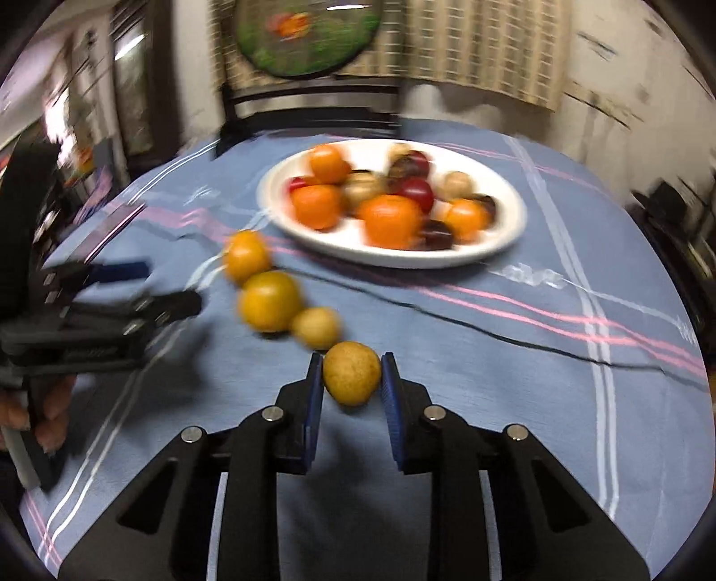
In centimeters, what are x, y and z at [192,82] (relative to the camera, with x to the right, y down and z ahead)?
(-88.1, -113.8, 96.5)

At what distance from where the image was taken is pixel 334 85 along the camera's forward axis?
375mm

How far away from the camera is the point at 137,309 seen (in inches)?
3.95

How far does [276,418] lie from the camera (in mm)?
74

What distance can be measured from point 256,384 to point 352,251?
0.098 m

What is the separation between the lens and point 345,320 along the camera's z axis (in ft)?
0.564

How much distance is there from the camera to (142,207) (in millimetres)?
310

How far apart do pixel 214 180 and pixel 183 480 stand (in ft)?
1.307

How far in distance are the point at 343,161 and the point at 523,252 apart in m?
0.176

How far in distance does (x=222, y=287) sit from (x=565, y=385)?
0.818 ft

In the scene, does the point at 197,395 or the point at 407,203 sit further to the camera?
the point at 407,203

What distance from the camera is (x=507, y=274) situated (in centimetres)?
19.4

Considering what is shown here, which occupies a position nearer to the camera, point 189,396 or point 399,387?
point 399,387

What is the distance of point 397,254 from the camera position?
0.537 ft

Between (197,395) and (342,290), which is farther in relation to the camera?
(342,290)

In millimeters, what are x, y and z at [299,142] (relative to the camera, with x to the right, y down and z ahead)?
(-98, -264, 428)

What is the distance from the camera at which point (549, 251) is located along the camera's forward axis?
20.8 centimetres
